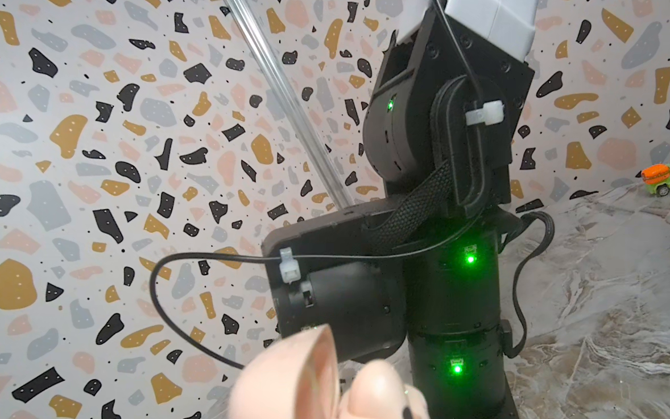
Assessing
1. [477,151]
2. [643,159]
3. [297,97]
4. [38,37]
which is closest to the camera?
[477,151]

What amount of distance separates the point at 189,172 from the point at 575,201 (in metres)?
0.714

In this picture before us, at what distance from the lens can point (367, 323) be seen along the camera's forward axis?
175 mm

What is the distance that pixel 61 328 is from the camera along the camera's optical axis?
615 mm

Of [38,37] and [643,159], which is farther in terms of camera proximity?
[38,37]

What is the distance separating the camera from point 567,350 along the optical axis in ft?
1.145

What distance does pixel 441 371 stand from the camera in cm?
19.9

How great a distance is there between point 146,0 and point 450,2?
819 millimetres

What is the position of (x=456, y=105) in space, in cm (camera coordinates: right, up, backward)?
(5.5, 4.2, -17.0)

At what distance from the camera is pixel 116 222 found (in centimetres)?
70.1

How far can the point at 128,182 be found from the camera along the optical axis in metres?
0.730

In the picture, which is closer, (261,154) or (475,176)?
(475,176)

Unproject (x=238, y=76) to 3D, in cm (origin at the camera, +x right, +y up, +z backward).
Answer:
(-20.8, 26.9, -92.9)

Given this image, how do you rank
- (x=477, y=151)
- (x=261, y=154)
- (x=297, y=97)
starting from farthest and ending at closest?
(x=297, y=97) > (x=261, y=154) > (x=477, y=151)

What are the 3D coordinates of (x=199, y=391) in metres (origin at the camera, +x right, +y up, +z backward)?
(-0.245, -0.316, -0.710)

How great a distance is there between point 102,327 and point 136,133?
0.322 metres

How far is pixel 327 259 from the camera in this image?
17.7 cm

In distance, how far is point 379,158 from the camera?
210 millimetres

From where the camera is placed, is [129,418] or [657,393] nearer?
[657,393]

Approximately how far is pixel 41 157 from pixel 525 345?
73.5 centimetres

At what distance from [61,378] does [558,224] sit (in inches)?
31.10

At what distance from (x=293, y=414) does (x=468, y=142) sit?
0.464 feet

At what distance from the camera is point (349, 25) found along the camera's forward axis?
33.43 inches
